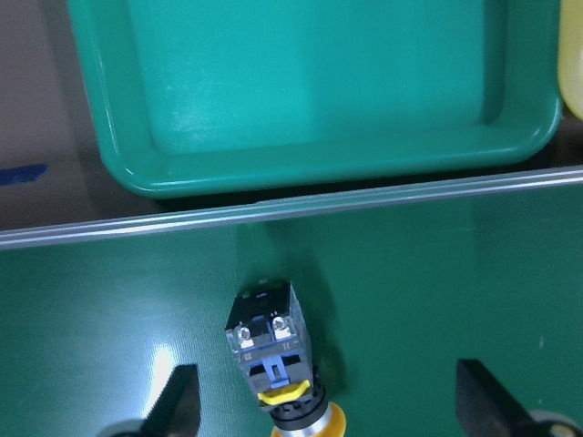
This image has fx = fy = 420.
Q1. I'd like the distance from the camera to pixel <117, 135>.
A1. 229 millimeters.

Q2. Estimate depth: pixel <8, 140>.
A2. 252 millimeters.

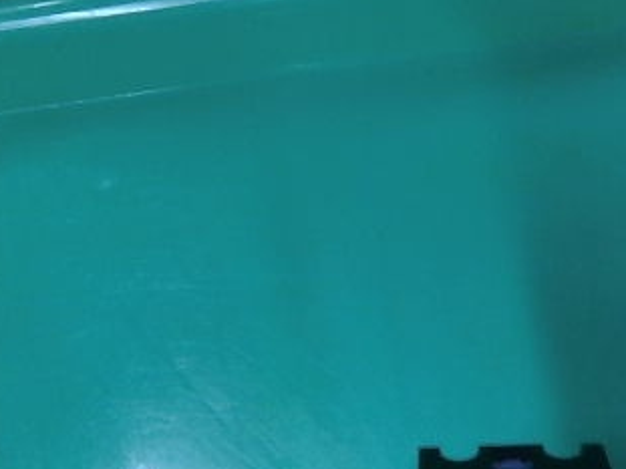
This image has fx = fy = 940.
Q3. I'd like the distance from the camera to pixel <379, 172>.
A3. 226 millimeters.

Q4. Estimate depth: pixel <256, 55>.
A4. 228 millimeters.

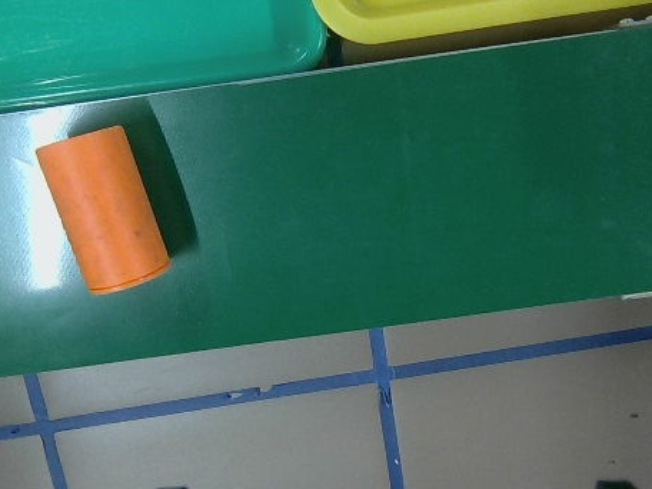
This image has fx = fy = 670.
Q5. I'd like the distance from the camera to pixel <525, 149>.
A5. 367 millimeters.

Q6. Estimate depth: pixel <106, 117>.
A6. 370 millimeters.

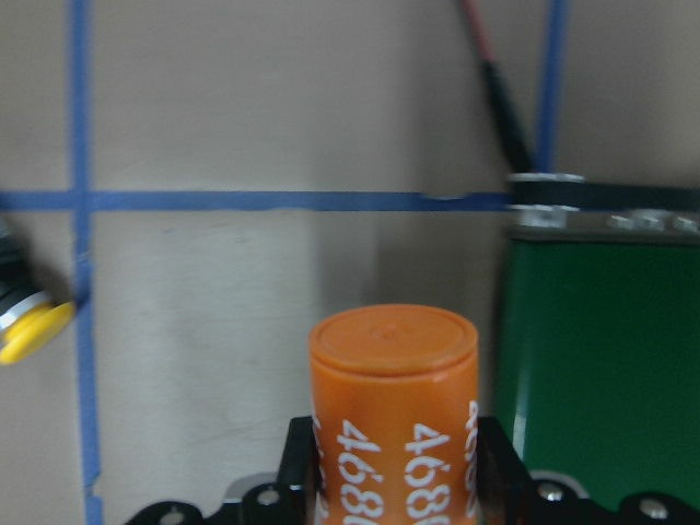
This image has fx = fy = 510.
Q7. I'd like the distance from the camera to pixel <657, 97>.
A7. 268 millimeters.

Q8. Estimate depth: pixel <137, 108>.
A8. 252 millimeters.

